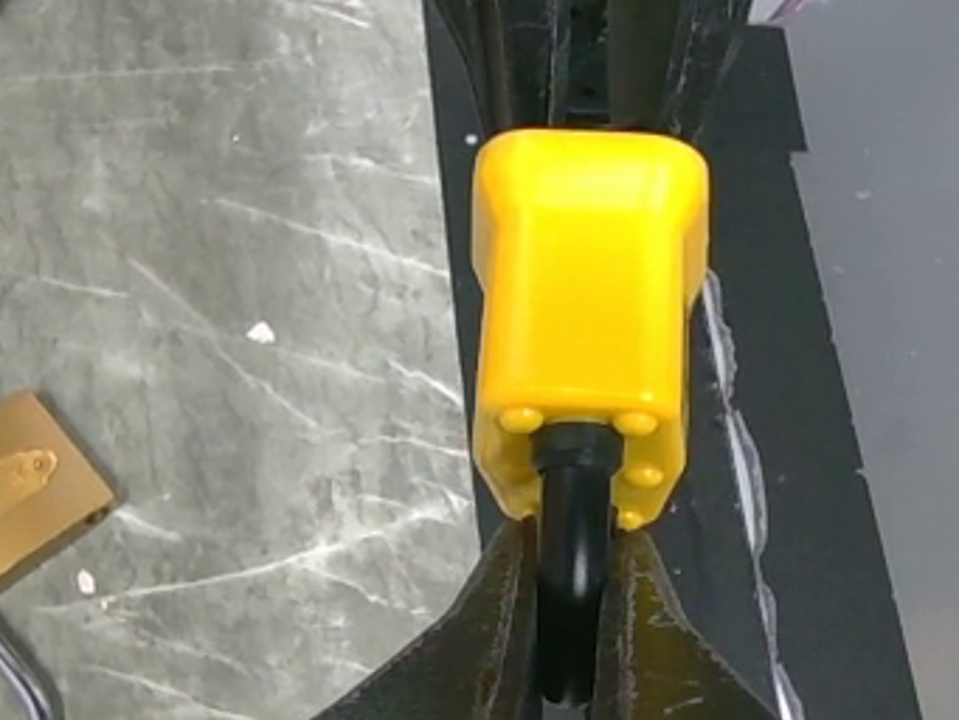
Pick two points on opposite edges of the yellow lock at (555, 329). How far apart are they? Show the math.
Real size ≈ 2.2 cm
Opposite edges: (482, 329), (684, 329)
Size in pixels = 684 − 482 = 202 px
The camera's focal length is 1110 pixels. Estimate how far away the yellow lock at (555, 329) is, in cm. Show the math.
Depth = focal length × real size / size in pixels = 1110 × 2.2 / 202 = 12.1 cm
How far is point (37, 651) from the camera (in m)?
0.359
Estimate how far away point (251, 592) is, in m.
0.380
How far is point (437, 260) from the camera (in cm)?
43.5
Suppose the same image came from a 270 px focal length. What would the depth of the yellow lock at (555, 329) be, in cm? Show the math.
Depth = focal length × real size / size in pixels = 270 × 2.2 / 202 = 2.9 cm
